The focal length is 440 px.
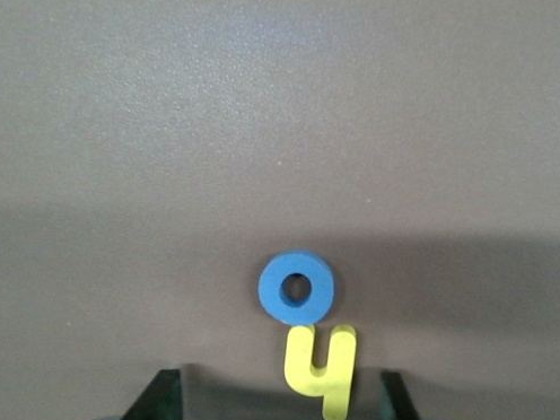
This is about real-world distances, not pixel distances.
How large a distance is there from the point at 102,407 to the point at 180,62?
0.13m

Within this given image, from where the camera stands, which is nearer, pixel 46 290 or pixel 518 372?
pixel 518 372

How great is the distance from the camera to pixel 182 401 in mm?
159

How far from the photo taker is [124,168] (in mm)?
158

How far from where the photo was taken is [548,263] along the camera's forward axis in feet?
0.45

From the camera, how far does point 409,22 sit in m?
0.14

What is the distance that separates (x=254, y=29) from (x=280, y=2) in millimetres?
12

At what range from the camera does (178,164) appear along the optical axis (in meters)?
0.15

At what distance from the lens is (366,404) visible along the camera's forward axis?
15.1cm

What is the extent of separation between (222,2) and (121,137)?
0.187 feet

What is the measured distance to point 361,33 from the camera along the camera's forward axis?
0.14m

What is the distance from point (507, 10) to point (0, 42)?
171mm

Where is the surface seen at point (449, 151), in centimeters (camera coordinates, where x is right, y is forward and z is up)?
(5.6, 14.1, 1.9)

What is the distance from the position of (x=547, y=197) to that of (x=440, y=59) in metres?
0.06

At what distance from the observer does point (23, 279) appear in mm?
167

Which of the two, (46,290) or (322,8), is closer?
(322,8)

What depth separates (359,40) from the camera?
143mm

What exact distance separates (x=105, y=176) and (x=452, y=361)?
0.453ft

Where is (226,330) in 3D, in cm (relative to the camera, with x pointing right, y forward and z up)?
(-1.9, 15.7, -4.3)

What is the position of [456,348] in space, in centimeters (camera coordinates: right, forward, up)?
(6.1, 14.5, -4.8)
